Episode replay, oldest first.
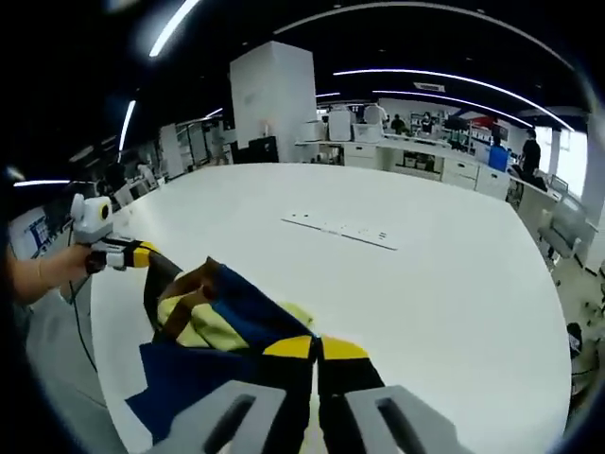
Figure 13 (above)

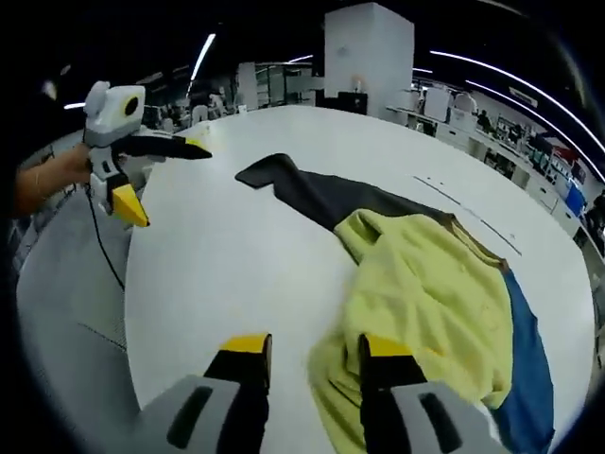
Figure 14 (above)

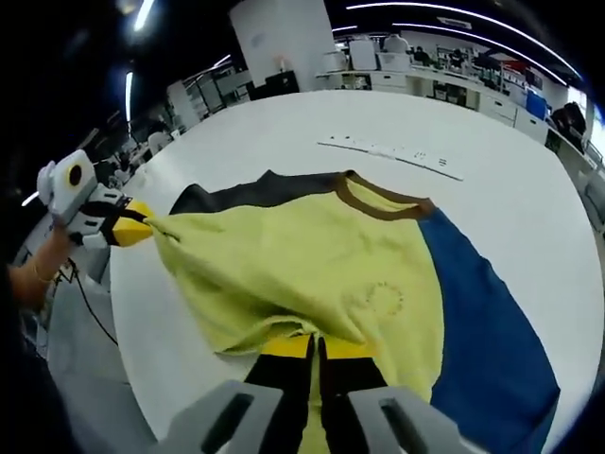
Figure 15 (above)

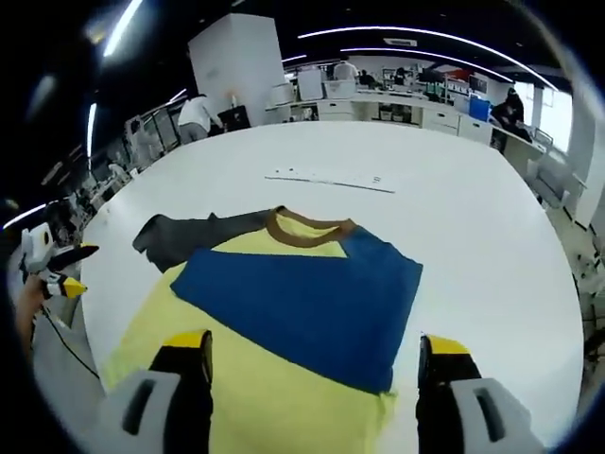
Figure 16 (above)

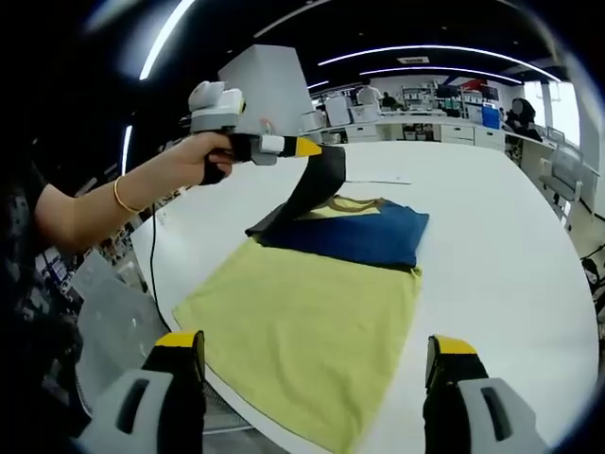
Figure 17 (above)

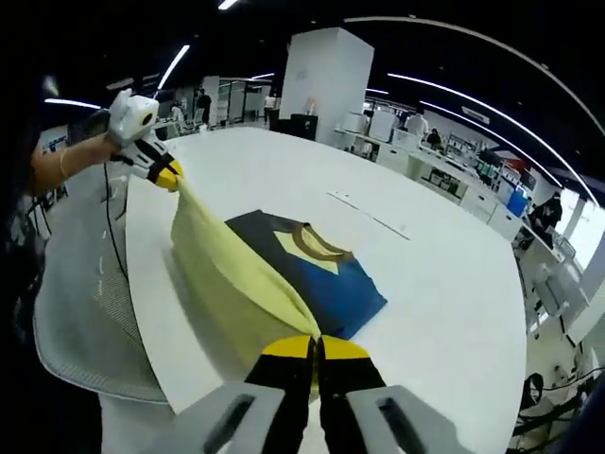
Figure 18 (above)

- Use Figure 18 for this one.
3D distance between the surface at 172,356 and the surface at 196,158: 34.8 inches
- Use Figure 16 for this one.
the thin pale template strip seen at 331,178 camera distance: 15.4 inches
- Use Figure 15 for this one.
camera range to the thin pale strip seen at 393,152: 12.6 inches
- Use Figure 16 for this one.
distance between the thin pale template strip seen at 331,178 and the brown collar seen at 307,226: 6.1 inches
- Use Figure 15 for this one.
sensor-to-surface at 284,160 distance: 14.6 inches
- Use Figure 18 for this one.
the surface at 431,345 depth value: 9.6 inches
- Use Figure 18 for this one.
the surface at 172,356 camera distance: 7.0 inches
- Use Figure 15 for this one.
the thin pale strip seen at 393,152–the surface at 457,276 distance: 10.1 inches
